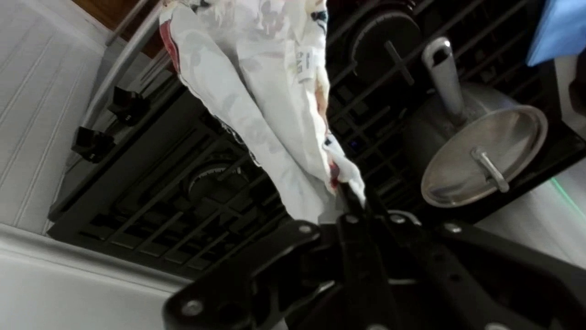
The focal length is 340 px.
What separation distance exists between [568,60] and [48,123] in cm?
103.8

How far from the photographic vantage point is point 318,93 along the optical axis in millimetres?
152

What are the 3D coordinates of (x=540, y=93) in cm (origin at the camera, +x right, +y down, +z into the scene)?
(42.8, -12.9, 58.8)

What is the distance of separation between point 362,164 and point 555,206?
372 mm

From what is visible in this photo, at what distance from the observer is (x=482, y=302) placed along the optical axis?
7.7cm

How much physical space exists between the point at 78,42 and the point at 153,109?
84.5 cm

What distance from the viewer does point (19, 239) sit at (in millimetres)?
558

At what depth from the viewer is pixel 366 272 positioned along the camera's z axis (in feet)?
0.298

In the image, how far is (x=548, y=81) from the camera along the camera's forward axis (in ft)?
1.837

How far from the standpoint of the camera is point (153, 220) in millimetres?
563

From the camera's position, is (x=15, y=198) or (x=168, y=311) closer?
(x=168, y=311)

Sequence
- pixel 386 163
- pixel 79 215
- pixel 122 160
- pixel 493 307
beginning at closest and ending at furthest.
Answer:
pixel 493 307, pixel 122 160, pixel 79 215, pixel 386 163

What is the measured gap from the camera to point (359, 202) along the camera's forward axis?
0.479 feet

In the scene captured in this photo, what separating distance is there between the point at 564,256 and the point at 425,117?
36.7cm

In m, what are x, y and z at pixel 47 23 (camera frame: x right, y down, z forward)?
(-0.734, -0.427, 0.997)

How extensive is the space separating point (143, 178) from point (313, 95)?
1.351 ft

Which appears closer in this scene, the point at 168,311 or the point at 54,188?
the point at 168,311

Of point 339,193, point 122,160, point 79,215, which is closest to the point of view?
point 339,193

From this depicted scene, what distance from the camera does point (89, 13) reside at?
1.180 meters

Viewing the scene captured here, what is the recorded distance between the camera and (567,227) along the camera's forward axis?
59.4 cm

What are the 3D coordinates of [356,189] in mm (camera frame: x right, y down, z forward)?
(29, 10, 158)

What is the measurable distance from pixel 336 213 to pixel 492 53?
1.654ft

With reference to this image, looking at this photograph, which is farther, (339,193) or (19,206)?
(19,206)
